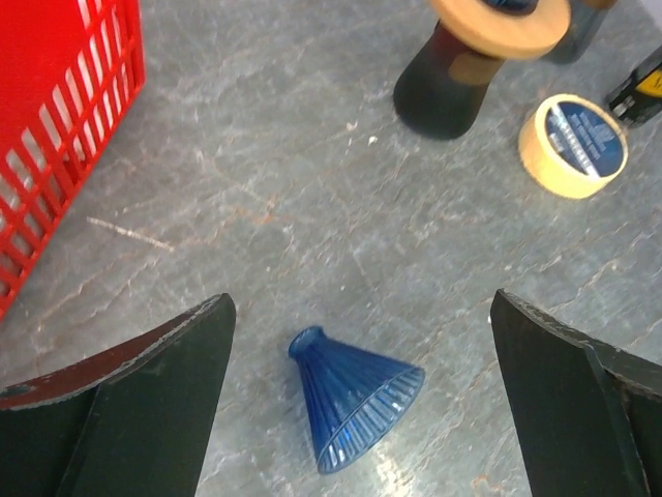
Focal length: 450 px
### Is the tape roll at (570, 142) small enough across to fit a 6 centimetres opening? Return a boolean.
false

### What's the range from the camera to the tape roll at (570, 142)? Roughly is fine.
45 centimetres

